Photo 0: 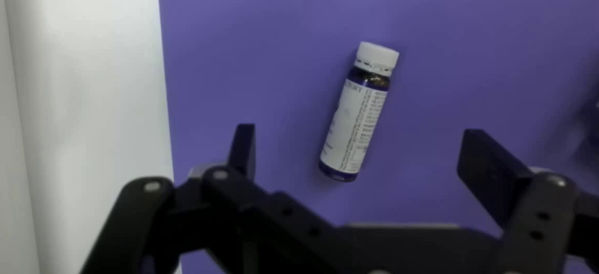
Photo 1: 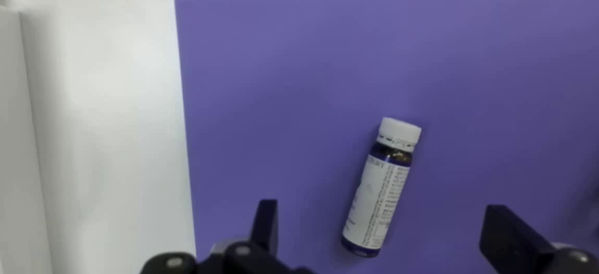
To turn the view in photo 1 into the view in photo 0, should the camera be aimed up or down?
Down

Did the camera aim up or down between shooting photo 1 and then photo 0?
Down

